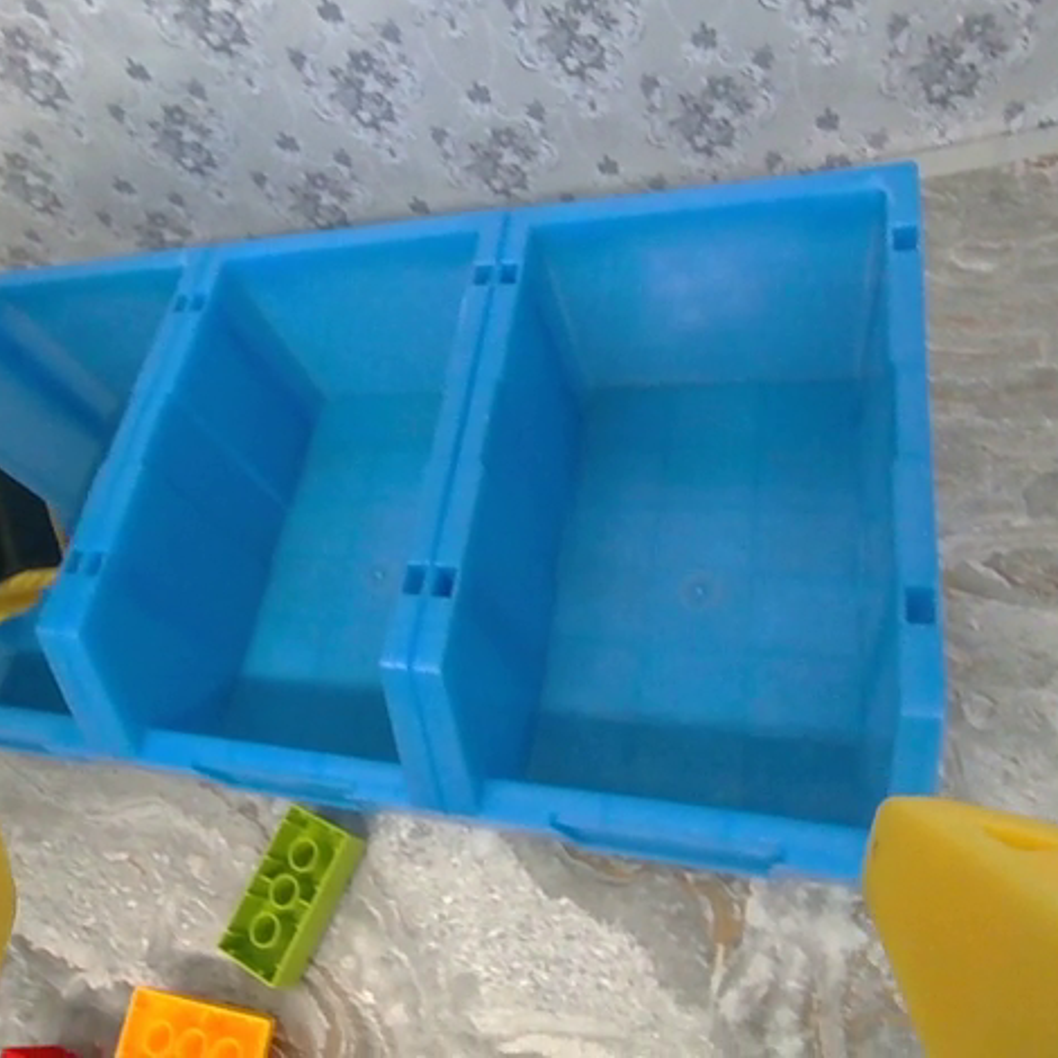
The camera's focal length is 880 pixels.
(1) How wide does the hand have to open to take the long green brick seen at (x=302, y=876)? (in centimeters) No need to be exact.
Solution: 4 cm.
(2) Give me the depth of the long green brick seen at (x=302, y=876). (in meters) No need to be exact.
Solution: 0.36 m.
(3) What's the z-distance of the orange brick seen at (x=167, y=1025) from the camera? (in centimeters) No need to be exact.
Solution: 35 cm.
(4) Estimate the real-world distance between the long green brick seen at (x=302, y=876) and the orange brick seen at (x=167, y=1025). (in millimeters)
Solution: 76 mm.
